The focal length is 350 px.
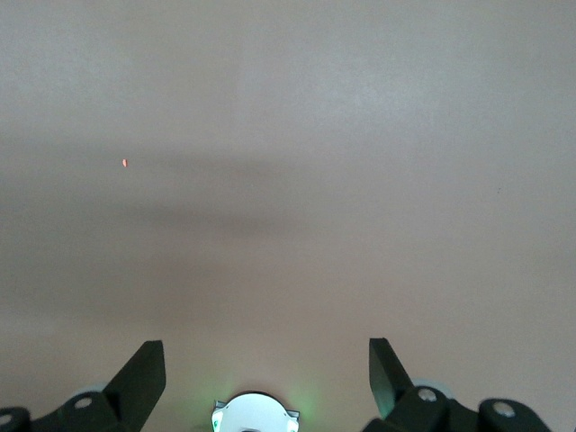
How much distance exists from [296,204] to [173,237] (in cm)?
24.4

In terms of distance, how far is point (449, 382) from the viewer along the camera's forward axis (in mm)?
718

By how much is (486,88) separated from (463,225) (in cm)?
23.3

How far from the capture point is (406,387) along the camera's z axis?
113mm

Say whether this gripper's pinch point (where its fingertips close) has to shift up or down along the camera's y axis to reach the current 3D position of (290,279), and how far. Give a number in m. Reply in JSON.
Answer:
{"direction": "down", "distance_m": 0.060}

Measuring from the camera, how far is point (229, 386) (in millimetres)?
752

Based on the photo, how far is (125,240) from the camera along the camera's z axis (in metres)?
0.671

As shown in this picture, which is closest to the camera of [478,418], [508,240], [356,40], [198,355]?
[478,418]

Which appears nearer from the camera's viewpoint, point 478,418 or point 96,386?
point 478,418

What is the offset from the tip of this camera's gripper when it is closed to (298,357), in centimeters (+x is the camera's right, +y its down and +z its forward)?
(2.8, 23.2, 55.8)

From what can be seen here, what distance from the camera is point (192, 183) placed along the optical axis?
0.633 meters

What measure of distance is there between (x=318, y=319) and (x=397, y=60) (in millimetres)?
492

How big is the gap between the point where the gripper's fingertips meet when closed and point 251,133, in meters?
0.487

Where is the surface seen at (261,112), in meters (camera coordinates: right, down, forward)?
(-0.049, -0.179, 0.592)

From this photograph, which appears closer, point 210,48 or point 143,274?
point 210,48

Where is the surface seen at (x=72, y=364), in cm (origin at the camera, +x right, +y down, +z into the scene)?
(-48.1, 32.4, 76.1)

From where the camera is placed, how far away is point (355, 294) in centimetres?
67.6

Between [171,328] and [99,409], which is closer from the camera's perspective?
[99,409]

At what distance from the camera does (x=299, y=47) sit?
56.1 cm

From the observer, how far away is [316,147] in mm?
603

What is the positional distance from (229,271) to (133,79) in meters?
0.381

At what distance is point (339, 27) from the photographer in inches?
21.61

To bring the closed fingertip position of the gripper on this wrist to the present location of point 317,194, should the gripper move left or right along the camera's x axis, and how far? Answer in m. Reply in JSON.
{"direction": "right", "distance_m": 0.059}

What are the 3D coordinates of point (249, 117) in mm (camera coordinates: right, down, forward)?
(-69, -171, 595)

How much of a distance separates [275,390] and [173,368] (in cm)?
22.6

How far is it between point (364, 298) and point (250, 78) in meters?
0.452

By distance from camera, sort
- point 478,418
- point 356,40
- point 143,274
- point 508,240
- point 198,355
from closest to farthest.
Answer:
point 478,418
point 356,40
point 508,240
point 143,274
point 198,355
